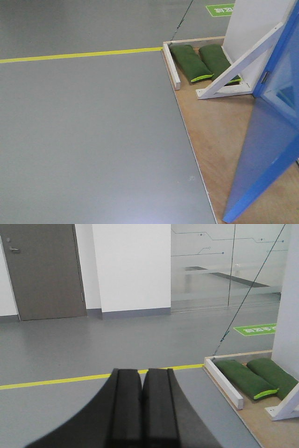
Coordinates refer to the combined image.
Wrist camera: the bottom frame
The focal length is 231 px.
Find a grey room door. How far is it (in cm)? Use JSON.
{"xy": [44, 271], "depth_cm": 307.1}
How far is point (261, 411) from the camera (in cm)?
134.3
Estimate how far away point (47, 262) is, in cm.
304.2
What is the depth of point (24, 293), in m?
3.127
